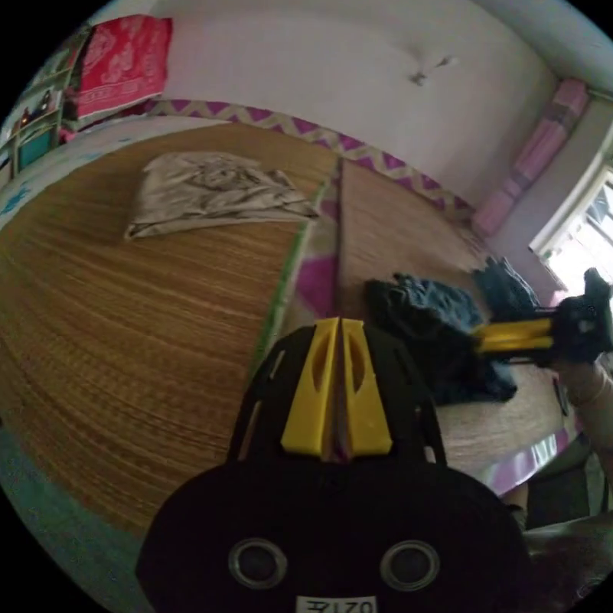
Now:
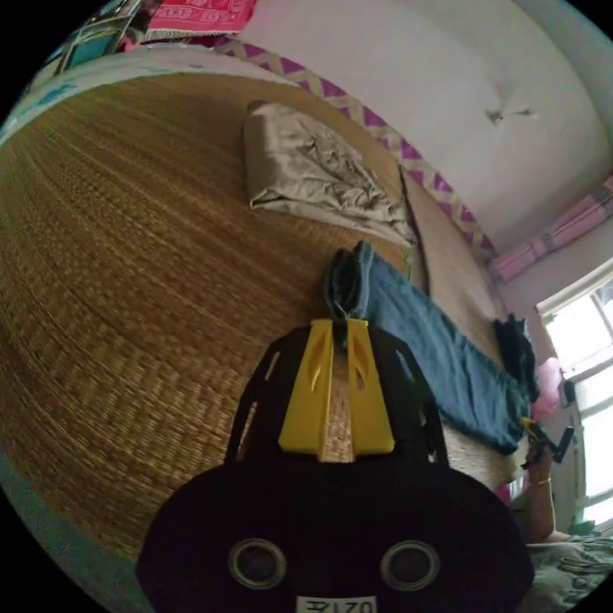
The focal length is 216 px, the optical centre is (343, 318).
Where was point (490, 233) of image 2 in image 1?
[461, 192]
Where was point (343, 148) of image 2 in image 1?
[236, 162]
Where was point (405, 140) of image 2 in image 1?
[341, 133]
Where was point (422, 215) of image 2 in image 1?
[356, 193]
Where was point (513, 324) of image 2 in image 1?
[493, 267]
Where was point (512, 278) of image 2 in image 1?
[497, 228]
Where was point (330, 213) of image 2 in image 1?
[196, 219]
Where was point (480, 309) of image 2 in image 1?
[449, 263]
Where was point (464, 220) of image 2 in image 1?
[429, 189]
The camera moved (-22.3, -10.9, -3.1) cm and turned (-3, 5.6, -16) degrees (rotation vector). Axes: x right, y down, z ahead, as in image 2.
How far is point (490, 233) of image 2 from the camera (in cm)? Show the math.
In image 1: (461, 192)
Lens distortion: too large to triangulate
Depth by eye ≈ 179.8 cm
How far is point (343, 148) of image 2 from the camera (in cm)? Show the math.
In image 1: (236, 162)
Lens distortion: too large to triangulate
Depth by eye ≈ 47.2 cm
